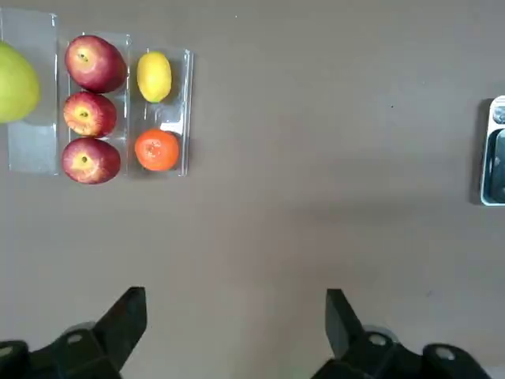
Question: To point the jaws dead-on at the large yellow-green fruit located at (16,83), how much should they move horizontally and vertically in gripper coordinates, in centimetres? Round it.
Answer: In gripper coordinates, pointing the fingers straight at the large yellow-green fruit located at (16,83) calls for a shift of 30 cm left and 16 cm up.

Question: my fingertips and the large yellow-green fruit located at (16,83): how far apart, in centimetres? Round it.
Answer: The large yellow-green fruit located at (16,83) is located 42 cm from the end effector's fingertips.

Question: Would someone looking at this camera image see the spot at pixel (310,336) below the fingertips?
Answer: Yes.

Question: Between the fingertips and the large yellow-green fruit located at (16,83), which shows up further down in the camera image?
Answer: In the camera image, the fingertips appear further down.

